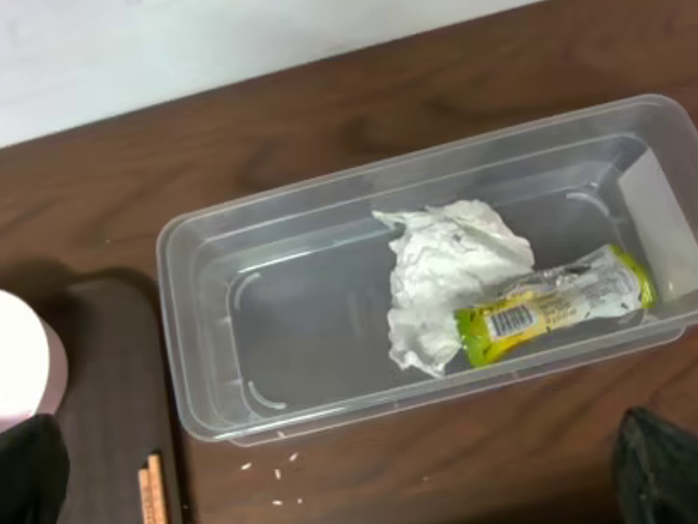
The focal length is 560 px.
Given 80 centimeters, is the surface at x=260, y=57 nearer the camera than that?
yes

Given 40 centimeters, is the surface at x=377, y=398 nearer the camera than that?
yes

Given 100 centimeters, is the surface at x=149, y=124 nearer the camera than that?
yes

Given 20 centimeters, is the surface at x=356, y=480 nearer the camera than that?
no

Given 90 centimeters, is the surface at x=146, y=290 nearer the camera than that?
yes

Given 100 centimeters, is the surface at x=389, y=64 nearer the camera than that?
yes

